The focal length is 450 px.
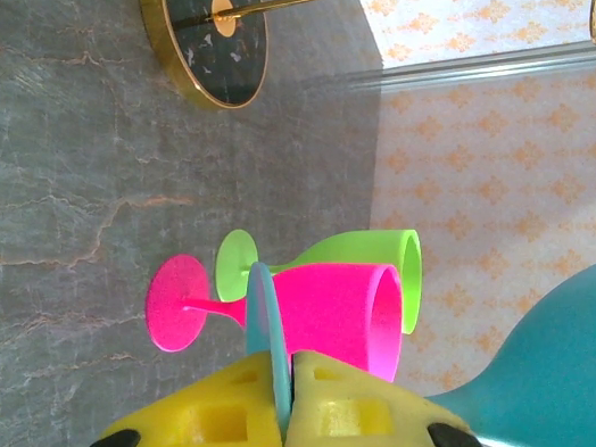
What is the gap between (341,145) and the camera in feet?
2.328

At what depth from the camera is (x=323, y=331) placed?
0.253 m

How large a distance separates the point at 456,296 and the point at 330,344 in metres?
0.649

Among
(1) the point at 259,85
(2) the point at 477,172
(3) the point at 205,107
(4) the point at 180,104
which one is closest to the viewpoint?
(4) the point at 180,104

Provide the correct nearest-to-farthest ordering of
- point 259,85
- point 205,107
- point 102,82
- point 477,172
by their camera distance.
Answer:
point 102,82 < point 205,107 < point 259,85 < point 477,172

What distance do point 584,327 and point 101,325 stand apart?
265 millimetres

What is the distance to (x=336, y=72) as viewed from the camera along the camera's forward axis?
68.4 cm

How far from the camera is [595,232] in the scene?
776 mm

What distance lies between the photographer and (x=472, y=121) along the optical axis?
0.915 m

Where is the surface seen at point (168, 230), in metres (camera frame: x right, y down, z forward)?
(-0.099, 0.005, 0.342)

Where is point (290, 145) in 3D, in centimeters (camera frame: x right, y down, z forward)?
(-0.9, -9.5, 53.8)

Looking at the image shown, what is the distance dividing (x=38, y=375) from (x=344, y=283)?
0.178 meters

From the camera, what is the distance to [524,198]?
2.744 feet

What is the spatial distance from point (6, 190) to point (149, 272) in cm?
11.8

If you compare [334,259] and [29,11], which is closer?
[29,11]

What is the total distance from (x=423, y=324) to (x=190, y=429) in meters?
0.828

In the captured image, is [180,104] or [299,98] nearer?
[180,104]

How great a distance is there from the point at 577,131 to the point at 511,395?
885 mm

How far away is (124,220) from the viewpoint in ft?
0.985

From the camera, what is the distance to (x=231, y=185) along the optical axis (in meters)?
0.421

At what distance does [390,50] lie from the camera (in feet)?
3.068

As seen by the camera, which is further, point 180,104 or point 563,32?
point 563,32

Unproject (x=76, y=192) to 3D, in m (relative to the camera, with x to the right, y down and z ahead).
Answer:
(-0.133, -0.019, 0.266)
